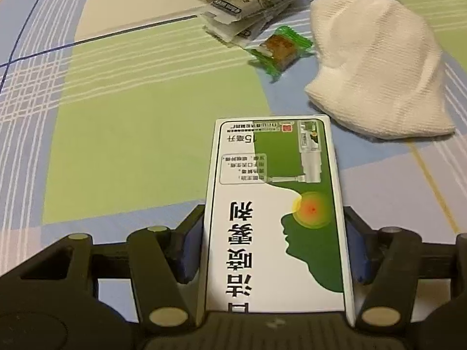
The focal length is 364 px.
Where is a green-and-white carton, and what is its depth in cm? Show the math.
Location: (278, 206)
Edge pixels: (204, 217), (345, 218)
Apparent size = sqrt((345 - 204)^2 + (218 - 217)^2) = 141 px
True size: about 5.4 cm
Depth = focal length * true size / apparent size = 364 * 5.4 / 141 = 13.9 cm
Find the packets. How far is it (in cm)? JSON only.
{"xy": [250, 3], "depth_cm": 26.5}
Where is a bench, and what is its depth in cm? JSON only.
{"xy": [89, 108], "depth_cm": 23.2}
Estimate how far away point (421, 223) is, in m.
0.172
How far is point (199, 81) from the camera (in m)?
0.243
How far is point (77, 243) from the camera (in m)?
0.083
